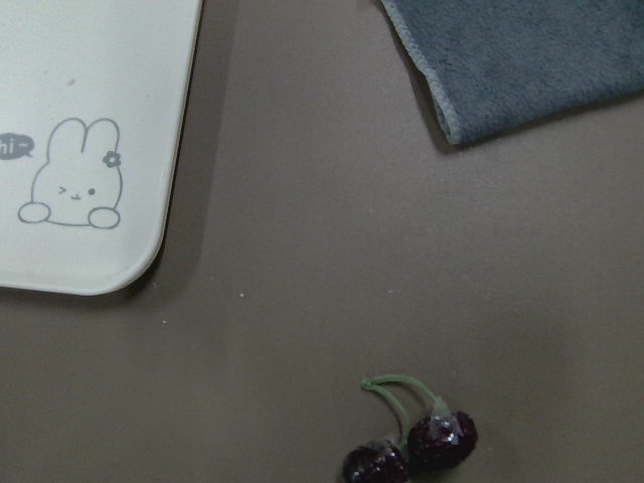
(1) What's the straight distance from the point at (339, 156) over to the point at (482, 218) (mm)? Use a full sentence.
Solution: In the real scene, the point at (339, 156) and the point at (482, 218) are separated by 80 mm, point to point.
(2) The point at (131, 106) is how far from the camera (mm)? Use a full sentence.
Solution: The camera's distance to the point at (131, 106) comes out to 263 mm.
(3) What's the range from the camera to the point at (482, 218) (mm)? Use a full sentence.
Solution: From the lens, the point at (482, 218) is about 232 mm away.
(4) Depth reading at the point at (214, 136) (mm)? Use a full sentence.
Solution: Seen from the camera, the point at (214, 136) lies at a depth of 256 mm.
